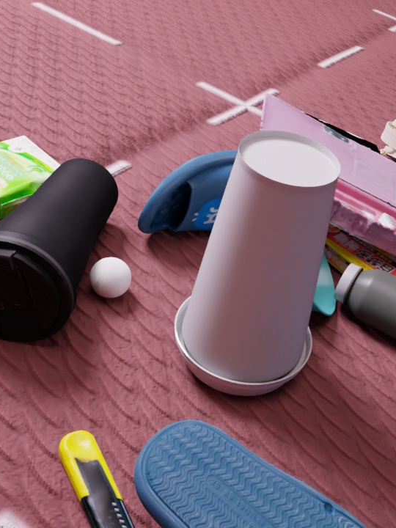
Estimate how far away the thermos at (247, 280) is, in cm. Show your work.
Opposite edges: (277, 131), (235, 395)
Real size parallel to the image plane ≈ 23.5 cm
Apparent size = √((277 − 235)² + (395 − 131)²) = 267 px
Focal length ≈ 670 px
Depth = focal length × real size / apparent size = 670 × 23.5 / 267 = 59.0 cm
